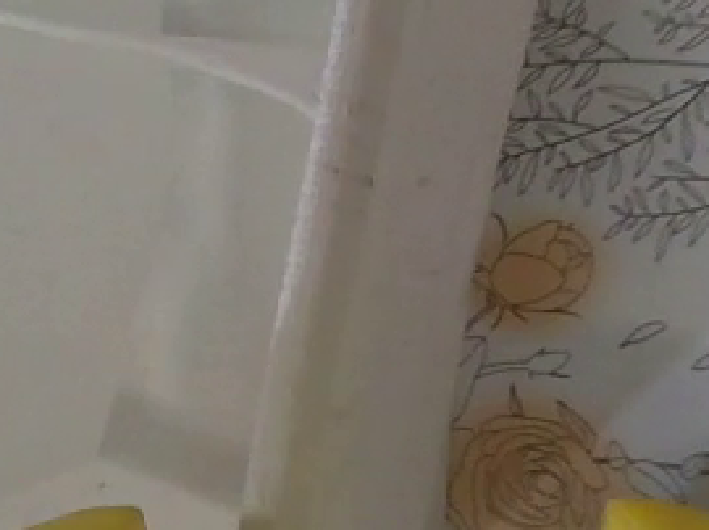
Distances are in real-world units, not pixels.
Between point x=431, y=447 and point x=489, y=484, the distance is 2 centimeters.
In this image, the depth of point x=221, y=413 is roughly 21 centimeters.
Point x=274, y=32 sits 20 centimeters from the camera.
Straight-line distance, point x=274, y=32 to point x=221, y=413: 8 centimeters.
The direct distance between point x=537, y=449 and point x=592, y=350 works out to 2 centimeters.
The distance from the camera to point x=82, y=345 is 21 centimeters.
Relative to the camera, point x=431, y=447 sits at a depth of 18 centimeters.
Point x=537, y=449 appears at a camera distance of 19 centimeters.
